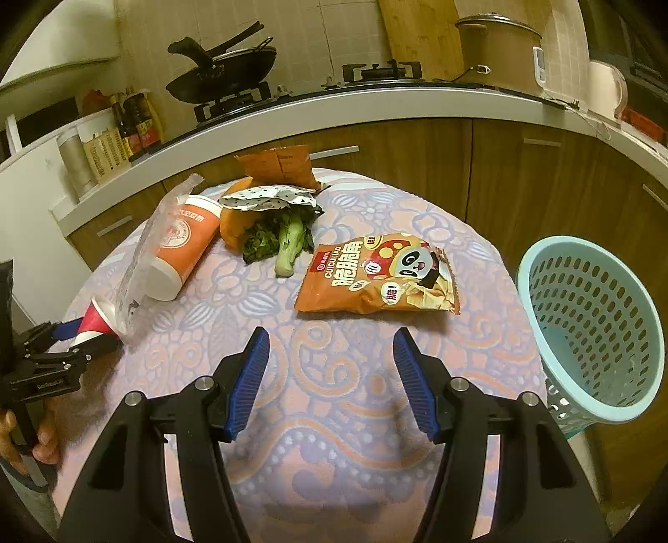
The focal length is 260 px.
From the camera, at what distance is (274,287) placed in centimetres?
20.7

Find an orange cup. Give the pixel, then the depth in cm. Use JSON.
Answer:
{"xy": [183, 247], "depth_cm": 21.7}

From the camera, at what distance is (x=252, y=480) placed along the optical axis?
0.101 meters

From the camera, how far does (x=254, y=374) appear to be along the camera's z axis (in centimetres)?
9.4

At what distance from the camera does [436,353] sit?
140 mm

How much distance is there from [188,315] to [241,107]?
564 millimetres

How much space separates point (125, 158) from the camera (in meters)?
0.571

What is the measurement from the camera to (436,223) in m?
0.233

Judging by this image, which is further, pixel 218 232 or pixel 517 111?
pixel 517 111

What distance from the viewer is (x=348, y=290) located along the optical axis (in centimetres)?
17.2

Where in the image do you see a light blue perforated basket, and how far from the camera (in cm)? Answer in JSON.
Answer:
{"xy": [543, 259], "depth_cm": 26.0}

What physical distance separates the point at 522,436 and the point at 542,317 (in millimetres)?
423

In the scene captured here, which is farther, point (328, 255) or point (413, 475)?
point (328, 255)

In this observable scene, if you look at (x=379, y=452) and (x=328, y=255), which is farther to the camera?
(x=328, y=255)

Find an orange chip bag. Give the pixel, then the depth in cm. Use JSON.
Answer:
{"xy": [376, 275], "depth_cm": 17.7}

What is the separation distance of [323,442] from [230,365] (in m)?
0.072

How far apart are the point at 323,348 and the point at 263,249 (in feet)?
0.368

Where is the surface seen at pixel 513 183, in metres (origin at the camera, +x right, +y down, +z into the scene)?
(0.404, -0.198, 0.448)

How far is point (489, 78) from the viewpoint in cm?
43.3

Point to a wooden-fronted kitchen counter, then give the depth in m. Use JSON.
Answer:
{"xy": [417, 105], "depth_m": 0.336}

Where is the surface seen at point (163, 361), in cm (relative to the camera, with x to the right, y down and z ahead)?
(-13.7, 7.3, 16.6)
